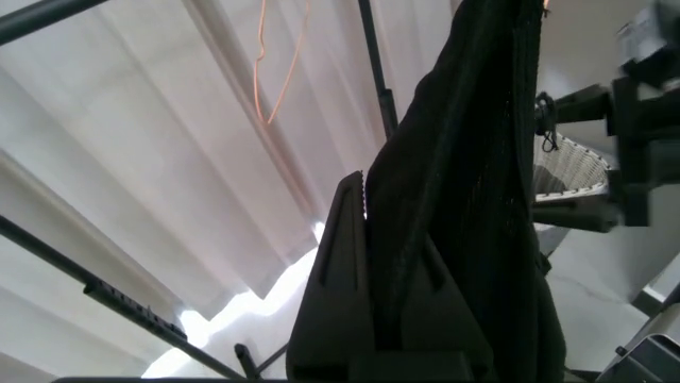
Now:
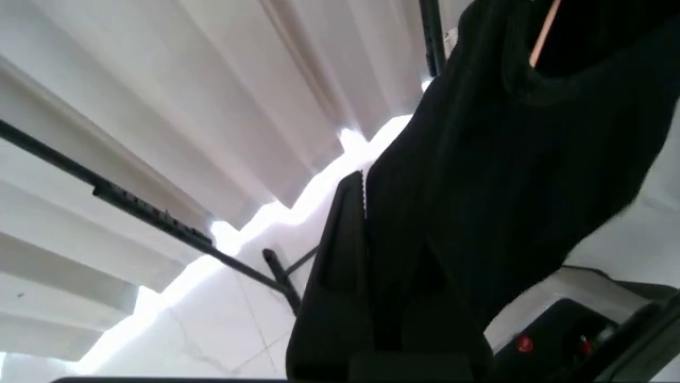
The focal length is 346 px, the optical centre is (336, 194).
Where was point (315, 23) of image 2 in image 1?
[294, 134]
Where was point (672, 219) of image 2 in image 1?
[610, 305]
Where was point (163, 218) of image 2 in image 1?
[145, 315]
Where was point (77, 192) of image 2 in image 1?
[49, 285]
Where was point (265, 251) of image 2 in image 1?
[237, 346]
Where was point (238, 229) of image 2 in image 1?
[208, 319]
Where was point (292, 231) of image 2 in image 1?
[265, 323]
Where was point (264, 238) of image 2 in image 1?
[235, 331]
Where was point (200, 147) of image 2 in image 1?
[181, 240]
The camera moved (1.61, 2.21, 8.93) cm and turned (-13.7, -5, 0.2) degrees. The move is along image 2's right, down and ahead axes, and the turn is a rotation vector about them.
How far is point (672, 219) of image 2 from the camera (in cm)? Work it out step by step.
Match in image 1: (610, 305)
Lens distortion: small
Without the rotation = (610, 305) rotated by (13.7, 5, -0.2) degrees = (648, 223)
Disparity in x = 648 - 672 = -24 px
Pixels from centre = 648 - 336 = 312 px
Depth = (focal length * move right - pixels from centre * move ahead) / disparity = (346 * 1.61 - 312 * 8.93) / (-24) = (557.06 - 2786.16) / (-24) = -2229.1 / (-24) = 92.9 cm
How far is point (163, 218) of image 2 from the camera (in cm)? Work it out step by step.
Match in image 1: (145, 315)
Lens distortion: small
Without the rotation = (145, 315) rotated by (13.7, 5, -0.2) degrees = (191, 225)
Disparity in x = 191 - 163 = 28 px
Pixels from centre = 191 - 336 = -145 px
Depth = (focal length * move right - pixels from centre * move ahead) / disparity = (346 * 1.61 - (-145) * 8.93) / 28 = (557.06 - (-1294.85)) / 28 = 1851.91 / 28 = 66.1 cm
